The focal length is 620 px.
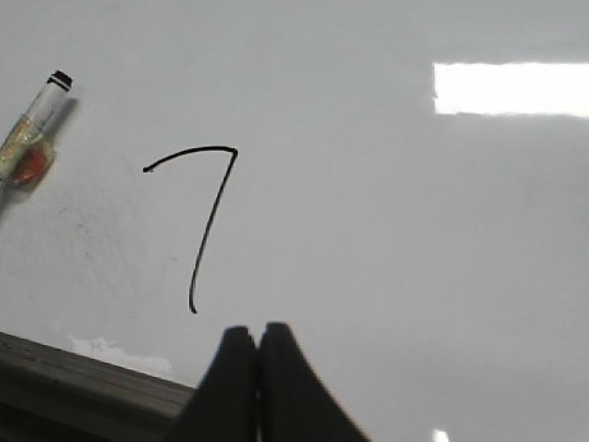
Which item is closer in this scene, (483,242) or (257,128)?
(483,242)

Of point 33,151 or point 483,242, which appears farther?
point 33,151

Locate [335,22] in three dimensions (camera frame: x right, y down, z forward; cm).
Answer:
(2.5, -12.4, 39.1)

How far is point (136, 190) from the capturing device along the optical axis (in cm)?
40.2

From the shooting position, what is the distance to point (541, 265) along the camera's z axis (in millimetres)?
312

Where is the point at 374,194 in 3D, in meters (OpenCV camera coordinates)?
(0.044, -0.015, 0.350)

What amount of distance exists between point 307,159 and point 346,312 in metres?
0.094

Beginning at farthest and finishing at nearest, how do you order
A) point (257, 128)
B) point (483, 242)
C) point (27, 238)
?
point (27, 238), point (257, 128), point (483, 242)

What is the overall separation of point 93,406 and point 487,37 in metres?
0.315

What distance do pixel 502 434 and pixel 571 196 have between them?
0.390 feet

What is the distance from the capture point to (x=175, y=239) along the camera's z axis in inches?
15.03

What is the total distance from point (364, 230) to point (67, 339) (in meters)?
0.197

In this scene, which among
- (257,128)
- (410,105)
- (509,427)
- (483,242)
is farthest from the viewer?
(257,128)

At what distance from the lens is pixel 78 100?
17.29 inches

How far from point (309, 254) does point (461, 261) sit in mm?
81

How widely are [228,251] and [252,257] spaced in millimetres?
16

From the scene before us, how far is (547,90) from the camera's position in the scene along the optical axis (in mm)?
337

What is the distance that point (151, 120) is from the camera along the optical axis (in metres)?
0.414

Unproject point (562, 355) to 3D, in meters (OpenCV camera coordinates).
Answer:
(0.122, 0.061, 0.298)

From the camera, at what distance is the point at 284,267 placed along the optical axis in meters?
0.354

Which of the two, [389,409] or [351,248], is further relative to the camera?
[351,248]

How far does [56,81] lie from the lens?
418 mm

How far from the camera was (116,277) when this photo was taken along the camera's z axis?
387mm
